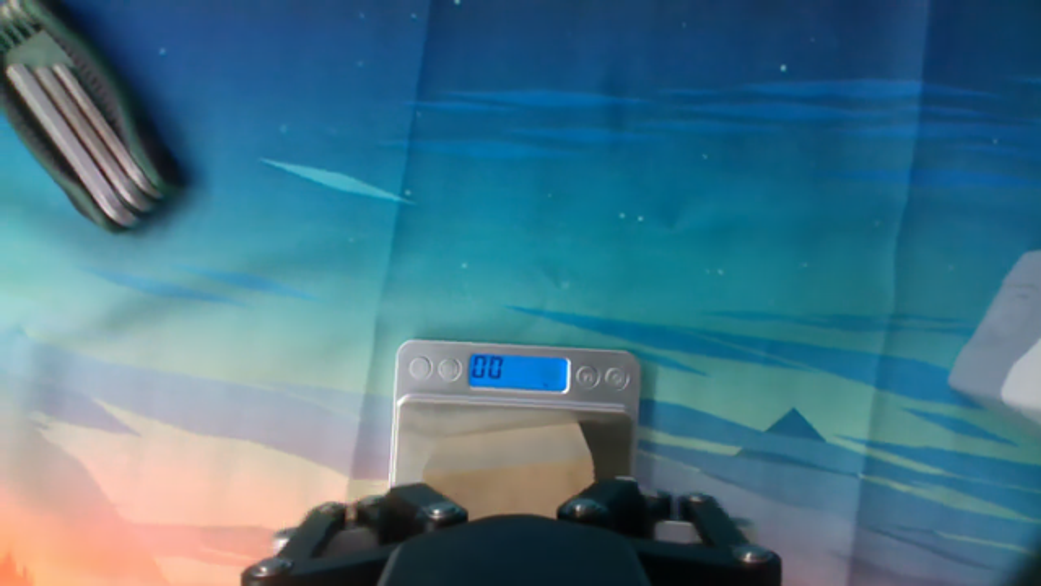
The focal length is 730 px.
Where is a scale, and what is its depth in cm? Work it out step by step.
Position in the image: (482, 391)
Opposite edges: (394, 412), (636, 424)
Span in the image = sqrt((636 - 394)^2 + (424 - 412)^2) = 242 px
Physical span: about 10.3 cm
Distance = focal length * physical span / span in the image = 730 * 10.3 / 242 = 31.1 cm
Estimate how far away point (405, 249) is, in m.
0.32
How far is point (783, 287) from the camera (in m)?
0.32
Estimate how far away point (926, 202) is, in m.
0.32
